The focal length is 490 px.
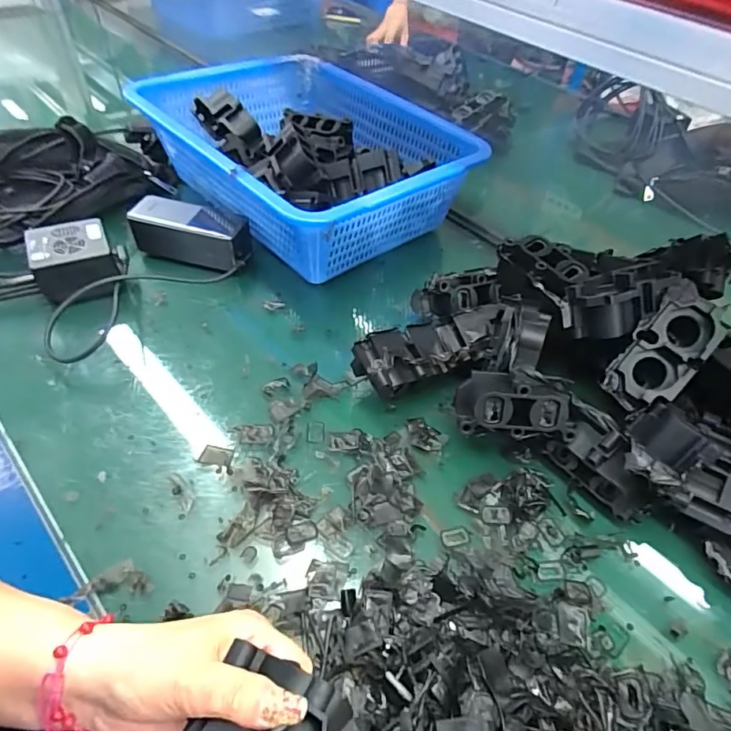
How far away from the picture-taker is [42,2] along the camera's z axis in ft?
4.383

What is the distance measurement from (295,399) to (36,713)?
290 mm

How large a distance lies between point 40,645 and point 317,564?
17.7 centimetres

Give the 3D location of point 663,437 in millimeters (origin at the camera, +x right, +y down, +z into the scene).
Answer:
(238, 58, 373)

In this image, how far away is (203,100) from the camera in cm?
69.9

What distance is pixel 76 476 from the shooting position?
41.0cm

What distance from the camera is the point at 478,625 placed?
33.1 centimetres

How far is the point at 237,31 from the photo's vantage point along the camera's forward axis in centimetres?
145.5

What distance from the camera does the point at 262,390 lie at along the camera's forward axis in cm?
48.5

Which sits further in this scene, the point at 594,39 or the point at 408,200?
the point at 408,200

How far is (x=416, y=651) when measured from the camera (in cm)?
31.6

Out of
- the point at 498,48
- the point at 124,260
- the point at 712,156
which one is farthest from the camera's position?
the point at 498,48

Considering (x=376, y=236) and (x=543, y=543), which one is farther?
(x=376, y=236)

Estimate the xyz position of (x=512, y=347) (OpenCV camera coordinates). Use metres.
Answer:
(0.132, -0.015, 0.431)

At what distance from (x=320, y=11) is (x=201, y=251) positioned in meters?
1.049

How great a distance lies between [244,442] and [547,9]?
42.7 cm

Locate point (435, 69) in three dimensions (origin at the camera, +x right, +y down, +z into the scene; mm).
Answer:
(134, -553, 944)

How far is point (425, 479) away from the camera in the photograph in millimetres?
425

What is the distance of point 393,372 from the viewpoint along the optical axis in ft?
1.450

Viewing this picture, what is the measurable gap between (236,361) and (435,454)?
225 millimetres

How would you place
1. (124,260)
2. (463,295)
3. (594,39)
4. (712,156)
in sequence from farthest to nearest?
(712,156) > (124,260) > (463,295) > (594,39)

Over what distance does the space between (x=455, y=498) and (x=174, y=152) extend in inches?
23.14

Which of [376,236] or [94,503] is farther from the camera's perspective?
[376,236]
